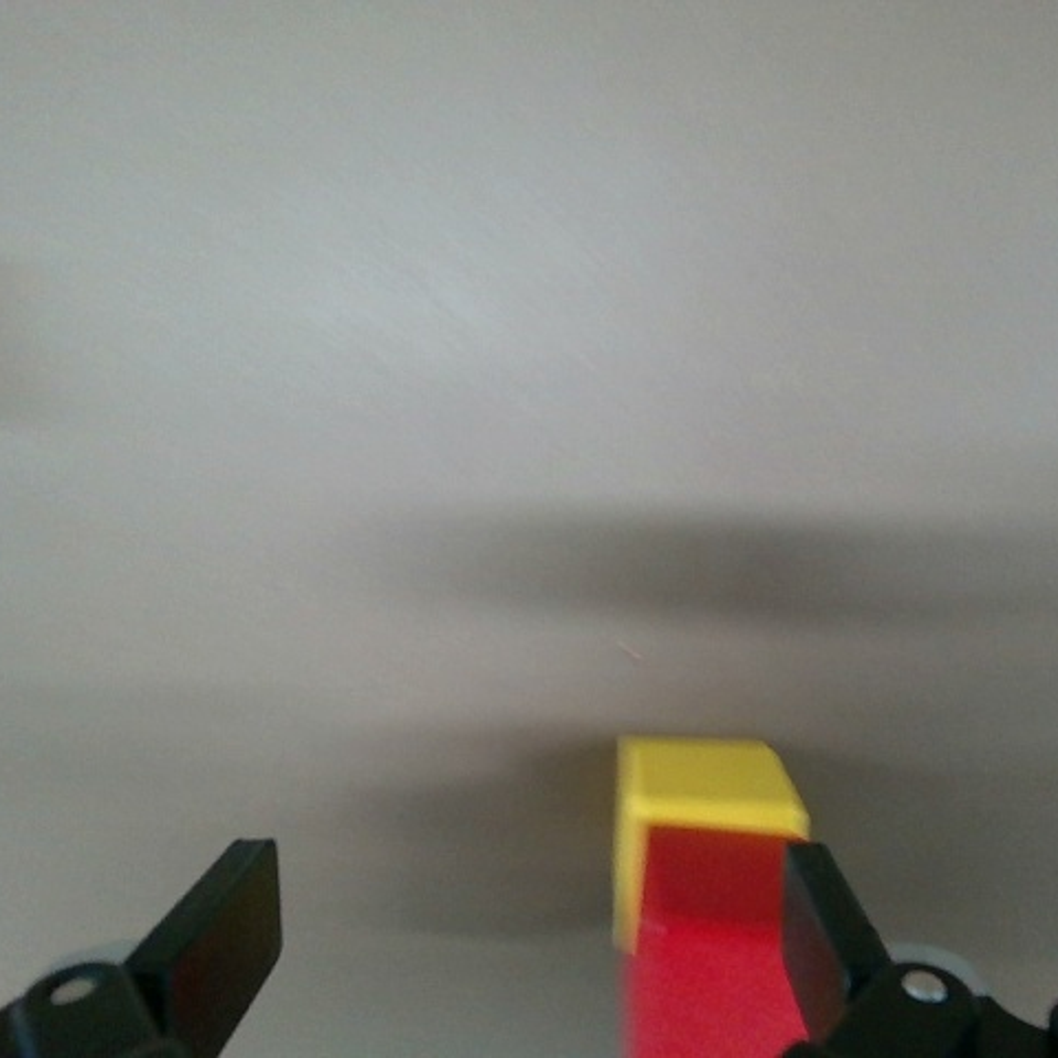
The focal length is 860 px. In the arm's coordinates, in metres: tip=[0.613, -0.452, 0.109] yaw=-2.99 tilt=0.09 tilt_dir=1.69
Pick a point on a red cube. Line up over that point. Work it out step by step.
Red cube: pixel (710, 951)
Where the gripper would land: (556, 660)
Gap right in the picture ≈ 0.040 m
Gap up in the picture ≈ -0.048 m
Picture right, in the arm's axes = (cos(yaw), sin(yaw)) = (cos(-2.99), sin(-2.99)) = (-0.989, -0.151)
Picture up, in the arm's axes = (-sin(yaw), cos(yaw)) = (0.151, -0.989)
Move = gap right * picture right + gap up * picture up = 0.040 * (-0.989, -0.151) + (-0.048) * (0.151, -0.989) = (-0.047, 0.041) m
Target = tip + move = (0.613, -0.452) + (-0.047, 0.041) = (0.566, -0.411) m
Distance to move = sqrt((-0.047)^2 + 0.041^2) = 0.062 m
Lined up before the move (within 0.02 m)? 0.062 >= 0.02, so no
